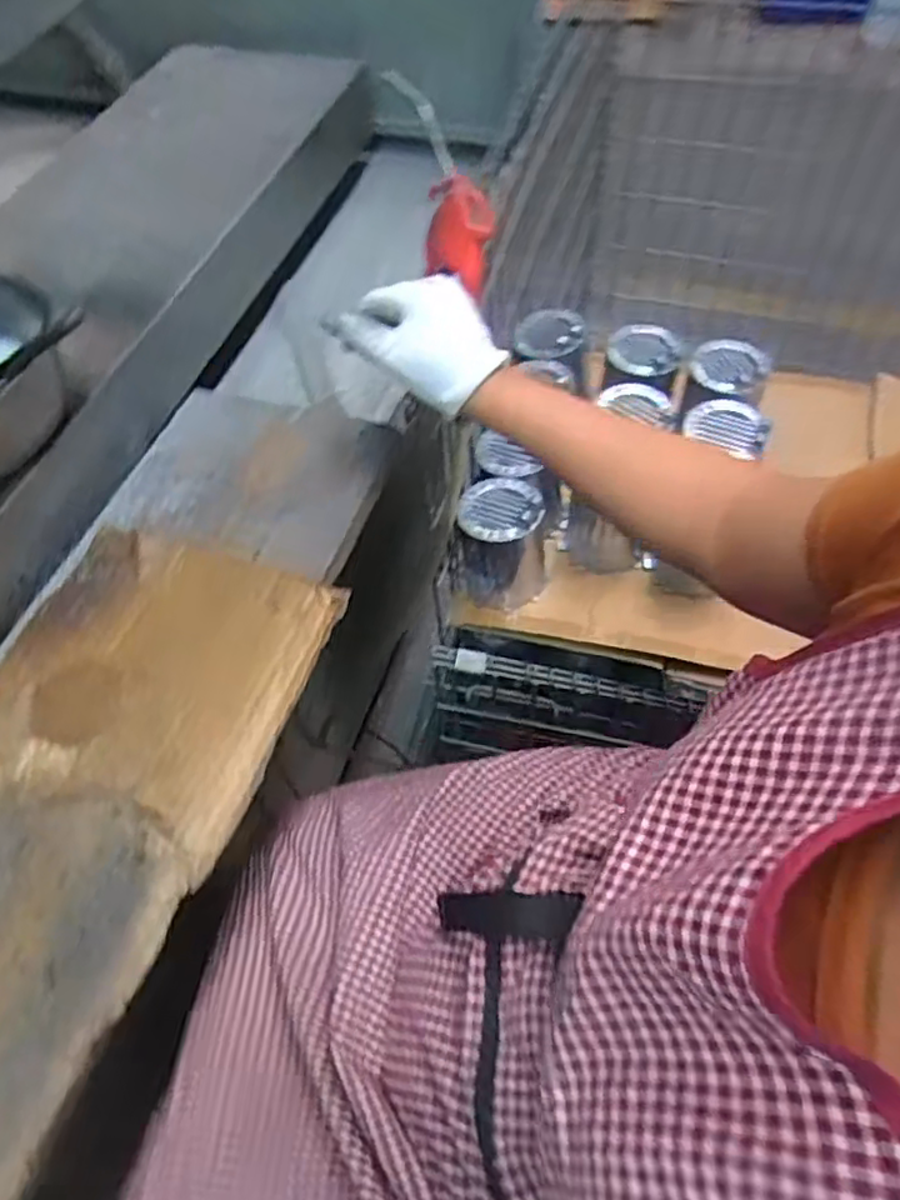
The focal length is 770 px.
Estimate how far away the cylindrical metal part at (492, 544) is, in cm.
82.0
